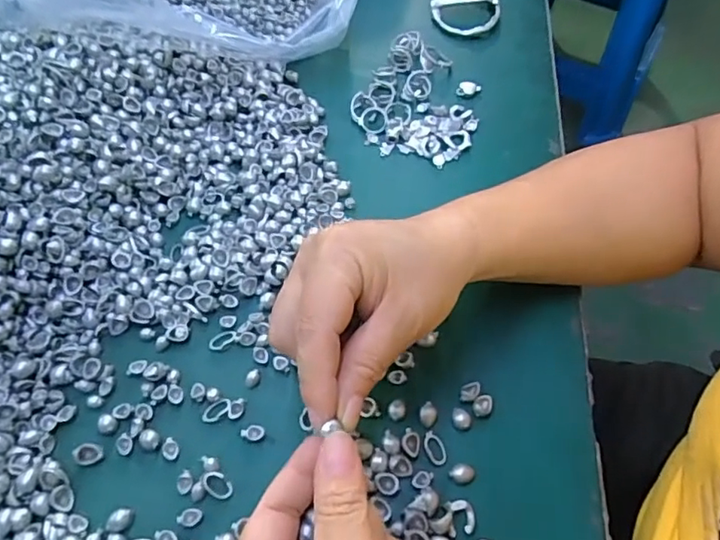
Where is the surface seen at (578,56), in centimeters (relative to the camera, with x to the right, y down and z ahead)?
(61.8, -60.0, 149.2)

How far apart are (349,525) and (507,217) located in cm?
15.9

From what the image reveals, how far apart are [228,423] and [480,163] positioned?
0.794 ft

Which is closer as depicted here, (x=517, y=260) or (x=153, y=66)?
(x=517, y=260)

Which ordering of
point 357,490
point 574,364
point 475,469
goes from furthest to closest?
point 574,364 → point 475,469 → point 357,490

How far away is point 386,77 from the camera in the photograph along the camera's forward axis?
42.8 centimetres

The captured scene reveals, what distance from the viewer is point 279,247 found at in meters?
0.355

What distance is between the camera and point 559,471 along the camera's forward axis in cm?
28.5

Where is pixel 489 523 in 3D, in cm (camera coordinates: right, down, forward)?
(6.5, 12.5, 27.2)

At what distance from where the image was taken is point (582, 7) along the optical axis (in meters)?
1.296

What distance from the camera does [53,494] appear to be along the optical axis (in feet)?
0.928

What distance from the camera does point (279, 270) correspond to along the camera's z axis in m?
0.342

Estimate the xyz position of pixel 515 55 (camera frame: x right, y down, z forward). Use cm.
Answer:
(12.8, -17.6, 43.8)

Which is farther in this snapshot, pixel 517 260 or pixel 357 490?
pixel 517 260

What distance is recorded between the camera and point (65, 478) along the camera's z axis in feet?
0.946

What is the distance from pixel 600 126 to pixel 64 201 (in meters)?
1.193

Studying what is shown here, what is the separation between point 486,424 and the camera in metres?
0.298

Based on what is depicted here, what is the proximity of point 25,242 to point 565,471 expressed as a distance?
0.326 metres

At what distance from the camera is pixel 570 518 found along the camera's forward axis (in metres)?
0.273

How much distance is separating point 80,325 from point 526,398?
0.849ft

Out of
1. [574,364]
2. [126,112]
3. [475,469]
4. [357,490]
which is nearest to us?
[357,490]

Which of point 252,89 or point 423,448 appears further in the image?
point 252,89

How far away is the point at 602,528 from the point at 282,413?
0.174 m
